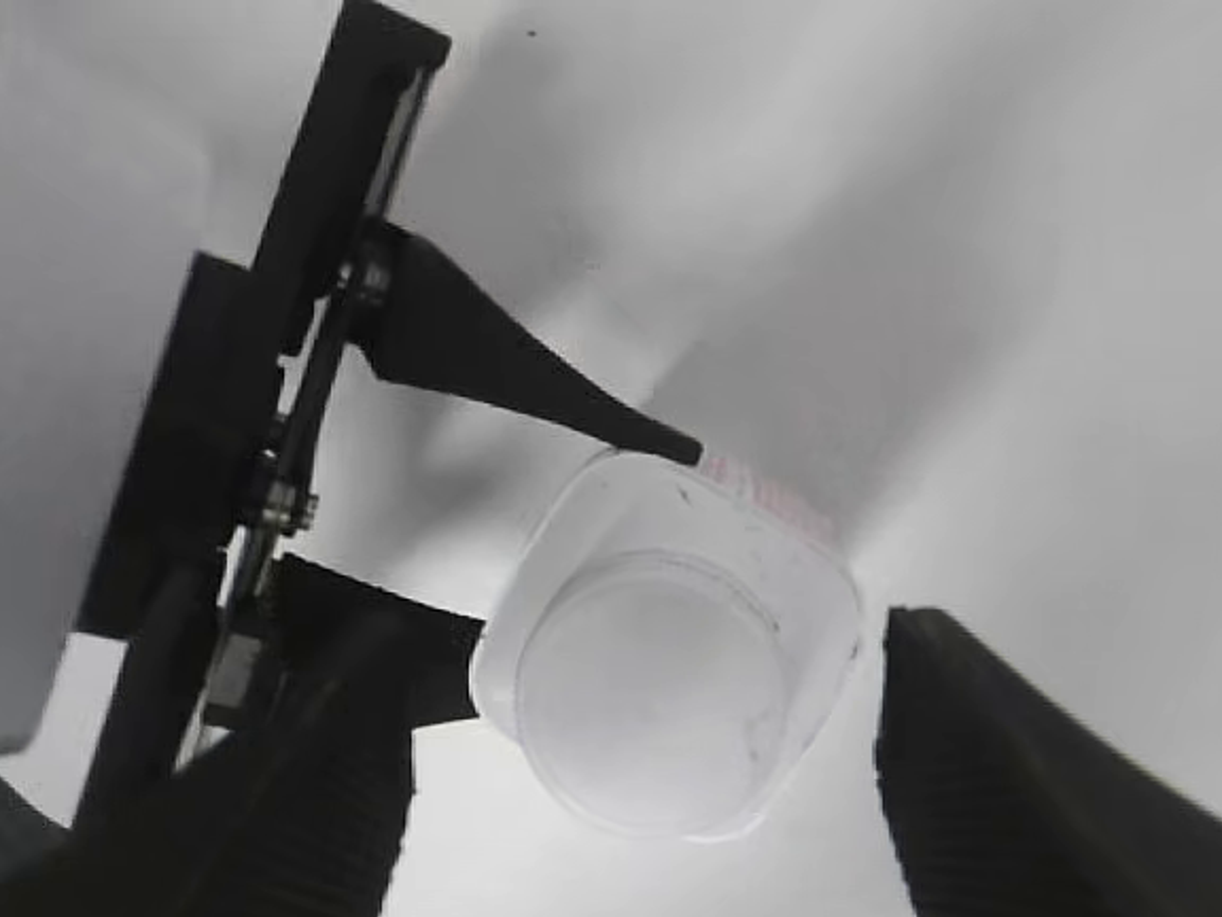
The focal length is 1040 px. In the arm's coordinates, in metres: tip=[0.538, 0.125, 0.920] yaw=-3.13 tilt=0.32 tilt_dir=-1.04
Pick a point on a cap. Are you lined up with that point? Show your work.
Cap: at (650, 688)
Spot straight below the gripper: (676, 622)
Error right in the picture ≈ -0.003 m
Error up in the picture ≈ -0.010 m
Picture right, in the arm's axes = (cos(yaw), sin(yaw)) = (cos(-3.13), sin(-3.13)) = (-1.000, -0.012)
Picture up, in the arm's axes = (-sin(yaw), cos(yaw)) = (0.012, -1.000)
Move = error right × picture right + error up × picture up = -0.003 × (-1.000, -0.012) + (-0.010) × (0.012, -1.000) = (0.003, 0.010) m
Goal = tip + move = (0.538, 0.125) + (0.003, 0.010) = (0.541, 0.135) m
Length of the move = √(0.003² + 0.010²) = 0.010 m
Lined up (within 0.02 m)? 0.010 < 0.02, so yes
